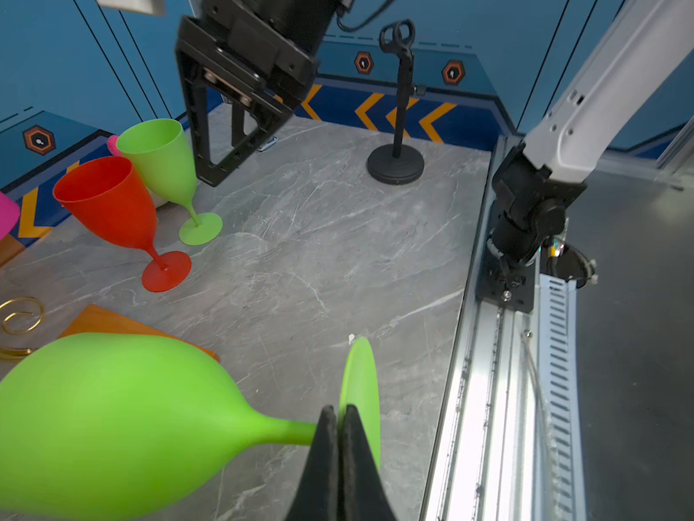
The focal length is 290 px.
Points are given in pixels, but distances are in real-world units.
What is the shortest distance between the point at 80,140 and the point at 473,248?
759 mm

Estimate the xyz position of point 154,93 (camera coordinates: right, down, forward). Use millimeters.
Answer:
(-448, -363, 664)

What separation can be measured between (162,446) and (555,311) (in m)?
0.45

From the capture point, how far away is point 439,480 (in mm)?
296

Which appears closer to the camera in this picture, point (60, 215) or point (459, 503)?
point (459, 503)

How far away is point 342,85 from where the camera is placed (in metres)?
0.71

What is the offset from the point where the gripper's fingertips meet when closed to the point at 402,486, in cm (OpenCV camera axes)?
(5.7, 15.8, 19.7)

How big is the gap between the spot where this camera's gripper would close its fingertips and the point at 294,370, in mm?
284

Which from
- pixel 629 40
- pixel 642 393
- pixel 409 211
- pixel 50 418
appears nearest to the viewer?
pixel 50 418

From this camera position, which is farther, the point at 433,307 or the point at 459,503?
the point at 433,307

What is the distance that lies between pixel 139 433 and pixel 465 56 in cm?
70.2

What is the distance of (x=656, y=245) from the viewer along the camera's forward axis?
0.46m

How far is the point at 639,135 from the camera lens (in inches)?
21.84

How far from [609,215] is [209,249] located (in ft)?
2.19

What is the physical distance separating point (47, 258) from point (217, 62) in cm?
56.0

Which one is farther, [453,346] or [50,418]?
[453,346]

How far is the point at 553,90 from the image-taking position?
1.807ft

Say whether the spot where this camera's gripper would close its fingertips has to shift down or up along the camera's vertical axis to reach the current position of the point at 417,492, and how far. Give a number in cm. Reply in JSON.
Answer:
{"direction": "down", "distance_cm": 16.2}

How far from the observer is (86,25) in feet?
1.70

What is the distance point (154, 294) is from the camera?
433mm

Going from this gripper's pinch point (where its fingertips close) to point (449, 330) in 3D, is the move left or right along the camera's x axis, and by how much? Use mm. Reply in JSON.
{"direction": "right", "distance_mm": 136}

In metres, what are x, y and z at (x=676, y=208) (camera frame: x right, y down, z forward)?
(0.548, -0.081, 0.497)

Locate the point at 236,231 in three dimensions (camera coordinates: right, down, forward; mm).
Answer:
(-192, -47, 503)

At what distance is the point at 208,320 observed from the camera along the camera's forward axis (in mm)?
405

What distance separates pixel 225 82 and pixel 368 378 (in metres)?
0.16

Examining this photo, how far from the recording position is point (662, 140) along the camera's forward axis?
1.792 ft

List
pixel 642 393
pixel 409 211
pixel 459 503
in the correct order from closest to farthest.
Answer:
pixel 459 503, pixel 642 393, pixel 409 211
